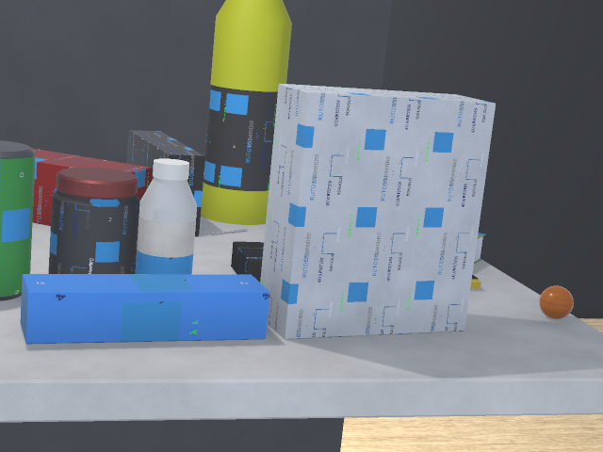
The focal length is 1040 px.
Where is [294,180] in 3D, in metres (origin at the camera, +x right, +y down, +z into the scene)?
(-0.005, -0.035, 0.792)

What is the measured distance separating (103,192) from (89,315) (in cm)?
13.1

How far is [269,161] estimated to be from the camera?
3.932 feet

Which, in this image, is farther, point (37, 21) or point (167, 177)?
point (37, 21)

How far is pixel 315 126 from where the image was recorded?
0.78m

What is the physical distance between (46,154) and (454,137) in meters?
0.51

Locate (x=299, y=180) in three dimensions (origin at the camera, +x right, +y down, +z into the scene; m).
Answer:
(-0.002, -0.035, 0.784)

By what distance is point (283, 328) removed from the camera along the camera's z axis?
811 mm

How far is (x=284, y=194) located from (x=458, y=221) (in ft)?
0.49

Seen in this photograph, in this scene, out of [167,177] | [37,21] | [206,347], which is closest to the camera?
[206,347]

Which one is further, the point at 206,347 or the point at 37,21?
the point at 37,21

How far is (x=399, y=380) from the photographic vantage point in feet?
2.45

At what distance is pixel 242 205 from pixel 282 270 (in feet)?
1.28

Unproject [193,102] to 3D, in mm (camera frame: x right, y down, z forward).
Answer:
(-150, -172, 1441)

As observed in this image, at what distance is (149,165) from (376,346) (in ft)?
1.43

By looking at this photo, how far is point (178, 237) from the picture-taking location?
2.818ft

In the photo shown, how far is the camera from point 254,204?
1.20 meters

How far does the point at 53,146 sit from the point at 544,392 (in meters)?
0.84

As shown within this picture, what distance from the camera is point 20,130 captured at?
1388 mm

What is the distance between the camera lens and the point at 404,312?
0.85 metres

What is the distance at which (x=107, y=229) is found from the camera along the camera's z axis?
0.85m

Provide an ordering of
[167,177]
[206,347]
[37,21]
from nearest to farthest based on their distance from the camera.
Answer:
[206,347], [167,177], [37,21]
